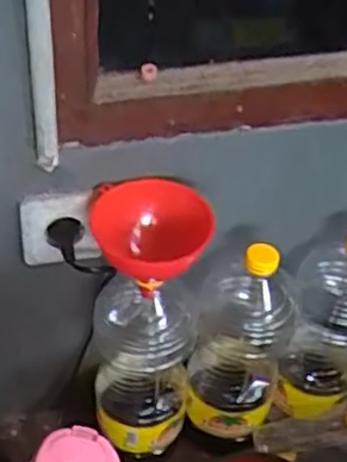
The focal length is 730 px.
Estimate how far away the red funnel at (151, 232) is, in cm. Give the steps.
Opposite edges: (88, 225), (215, 225)
True span ≈ 11.7 cm
Apparent span = 215 - 88 = 127 px
Distance from the camera = focal length · true span / apparent span = 730 · 11.7 / 127 = 67.3 cm
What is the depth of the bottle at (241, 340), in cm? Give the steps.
Opposite edges: (260, 241), (225, 439)
True span ≈ 21.9 cm
Apparent span = √((260 - 225)² + (439 - 241)²) = 201 px
Distance from the camera = focal length · true span / apparent span = 730 · 21.9 / 201 = 79.5 cm
